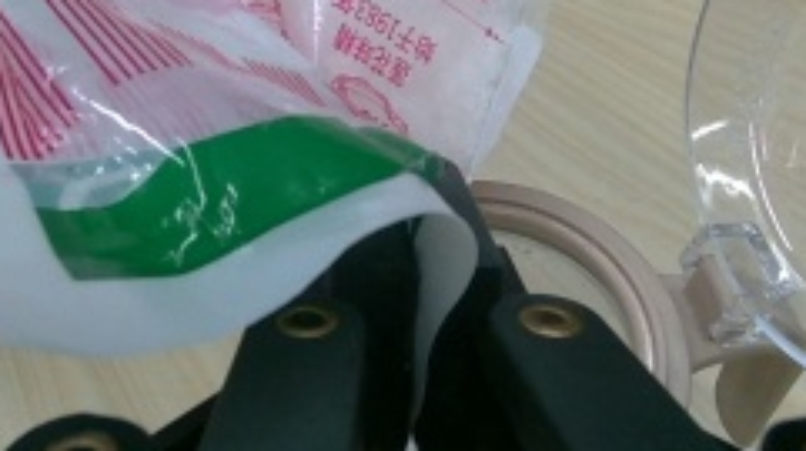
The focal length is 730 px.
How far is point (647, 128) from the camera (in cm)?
29.2
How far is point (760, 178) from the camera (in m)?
0.138
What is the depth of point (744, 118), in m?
0.138
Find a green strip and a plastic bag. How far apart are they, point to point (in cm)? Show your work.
Green strip: at (239, 182), depth: about 7.2 cm
Plastic bag: at (162, 155), depth: about 7.2 cm
Difference in the image plane: about 0.8 cm
Depth difference = 7.2 - 7.2 = 0.0 cm
Total distance = sqrt(difference in the image plane^2 + depth difference^2) = sqrt(0.8^2 + 0.0^2) = 0.8 cm
